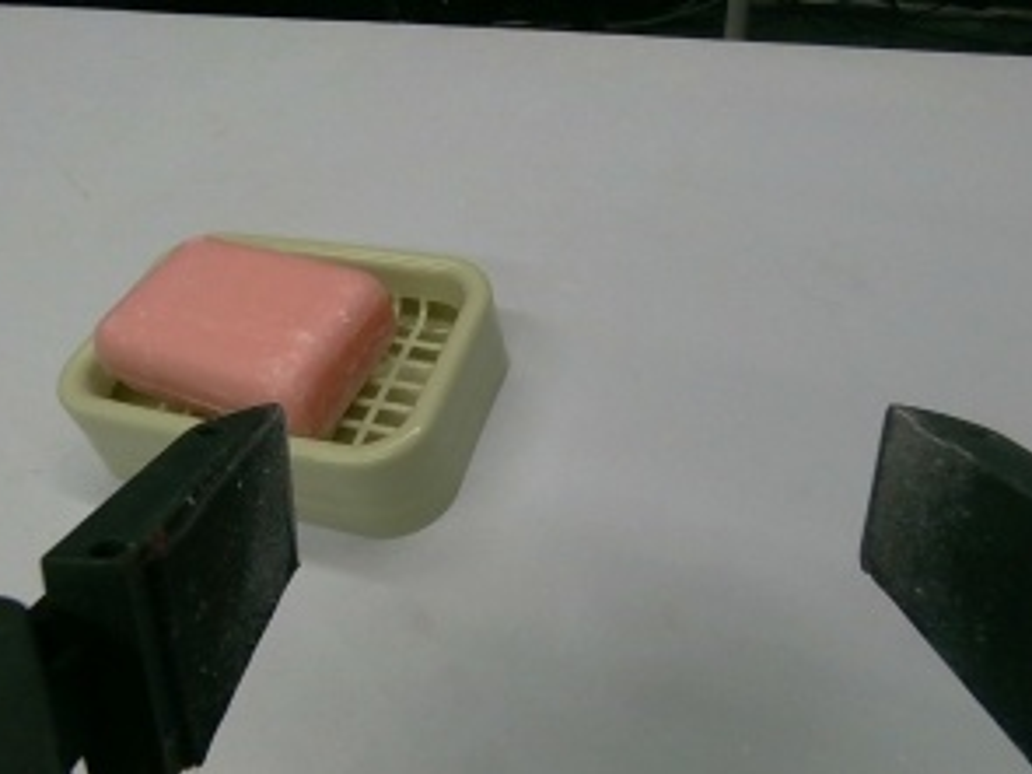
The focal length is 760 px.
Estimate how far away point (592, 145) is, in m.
0.331
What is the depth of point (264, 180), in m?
0.343
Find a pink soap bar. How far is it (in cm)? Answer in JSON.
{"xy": [253, 323], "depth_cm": 21.1}
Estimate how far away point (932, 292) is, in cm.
25.3
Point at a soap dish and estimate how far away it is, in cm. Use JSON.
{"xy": [376, 478], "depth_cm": 19.7}
